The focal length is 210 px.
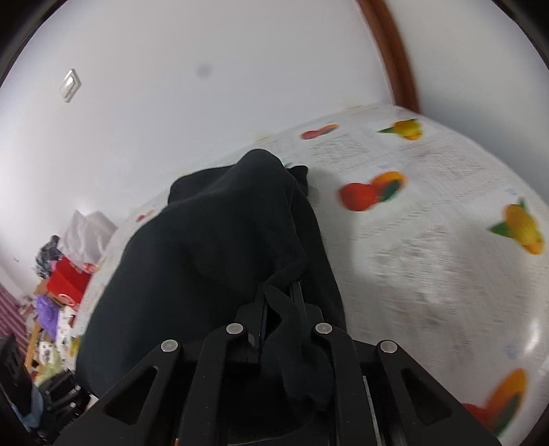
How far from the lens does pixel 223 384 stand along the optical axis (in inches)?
2.08

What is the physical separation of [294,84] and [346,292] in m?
0.475

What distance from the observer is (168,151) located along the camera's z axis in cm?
49.2

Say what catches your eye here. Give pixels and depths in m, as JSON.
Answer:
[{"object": "table", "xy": [429, 240], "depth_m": 0.149}]

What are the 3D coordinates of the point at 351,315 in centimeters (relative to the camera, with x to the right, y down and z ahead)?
(5.3, 5.9, 14.0)

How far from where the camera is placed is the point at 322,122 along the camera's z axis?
0.426 m

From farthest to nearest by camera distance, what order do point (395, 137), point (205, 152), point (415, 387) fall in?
point (205, 152) > point (395, 137) > point (415, 387)

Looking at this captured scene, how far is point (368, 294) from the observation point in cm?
14.6

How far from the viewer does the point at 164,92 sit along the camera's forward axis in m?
0.385

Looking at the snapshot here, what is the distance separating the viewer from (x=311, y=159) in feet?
1.057

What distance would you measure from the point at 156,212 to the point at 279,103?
40.6 centimetres

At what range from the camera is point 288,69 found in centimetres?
38.6

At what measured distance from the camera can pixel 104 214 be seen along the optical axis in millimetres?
598

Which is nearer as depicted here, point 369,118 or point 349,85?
point 369,118

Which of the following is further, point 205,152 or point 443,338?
point 205,152

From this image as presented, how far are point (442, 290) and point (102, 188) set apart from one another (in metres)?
0.852

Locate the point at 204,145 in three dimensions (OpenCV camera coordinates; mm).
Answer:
(-192, -230, 497)

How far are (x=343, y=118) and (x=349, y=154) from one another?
18.3 centimetres
